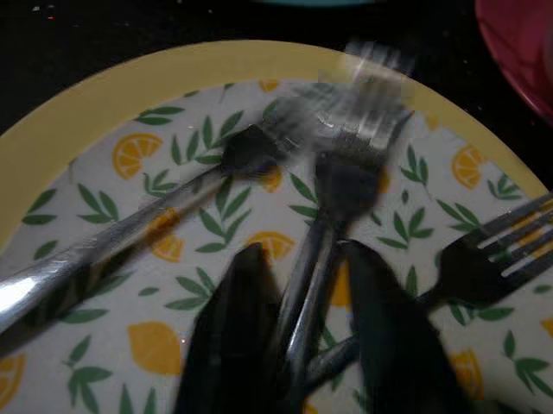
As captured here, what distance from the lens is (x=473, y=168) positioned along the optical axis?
0.132 meters

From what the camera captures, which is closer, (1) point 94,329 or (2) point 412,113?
(1) point 94,329

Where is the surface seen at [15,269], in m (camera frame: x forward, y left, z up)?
(0.083, 0.062, -0.016)

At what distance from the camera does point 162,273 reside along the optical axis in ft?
0.367

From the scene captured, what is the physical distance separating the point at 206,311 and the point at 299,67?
101 millimetres

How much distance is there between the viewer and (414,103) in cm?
14.2

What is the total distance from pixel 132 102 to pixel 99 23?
0.153 ft

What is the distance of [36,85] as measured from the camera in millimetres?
120

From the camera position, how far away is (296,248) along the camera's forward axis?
113 millimetres

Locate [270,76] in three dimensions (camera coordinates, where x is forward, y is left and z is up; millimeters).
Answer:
(128, 2, 46)

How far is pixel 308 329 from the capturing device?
3.89 inches

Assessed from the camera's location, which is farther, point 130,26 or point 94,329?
point 130,26

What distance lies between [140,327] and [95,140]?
61mm

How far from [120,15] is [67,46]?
1.04 inches

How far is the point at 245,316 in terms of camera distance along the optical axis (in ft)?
0.241

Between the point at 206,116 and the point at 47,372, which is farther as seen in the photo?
the point at 206,116

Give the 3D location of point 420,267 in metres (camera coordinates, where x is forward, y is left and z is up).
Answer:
(0.125, -0.052, -0.024)

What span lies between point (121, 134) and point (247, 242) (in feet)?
0.183

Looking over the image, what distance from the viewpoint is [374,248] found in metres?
0.111

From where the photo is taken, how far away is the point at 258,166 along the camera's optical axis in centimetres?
13.0

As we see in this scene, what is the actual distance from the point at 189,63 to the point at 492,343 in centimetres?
13.9
